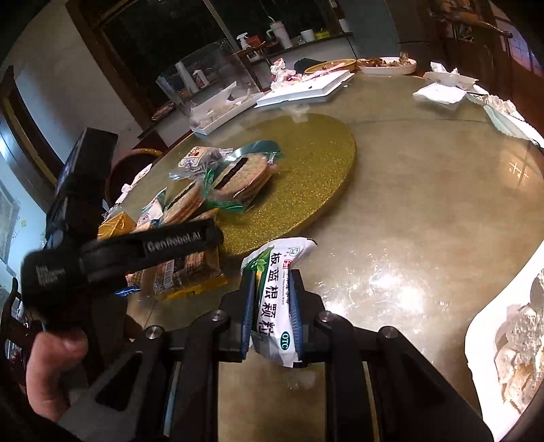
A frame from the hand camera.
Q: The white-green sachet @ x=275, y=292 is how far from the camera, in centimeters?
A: 10.6 cm
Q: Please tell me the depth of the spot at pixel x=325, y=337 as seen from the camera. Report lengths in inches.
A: 2.7 in
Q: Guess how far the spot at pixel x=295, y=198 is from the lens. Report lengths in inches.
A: 8.5 in
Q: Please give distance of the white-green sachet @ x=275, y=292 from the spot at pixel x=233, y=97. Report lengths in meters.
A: 0.590 m
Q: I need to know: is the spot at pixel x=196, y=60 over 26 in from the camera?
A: no
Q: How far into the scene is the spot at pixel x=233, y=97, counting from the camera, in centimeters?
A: 52.0 cm
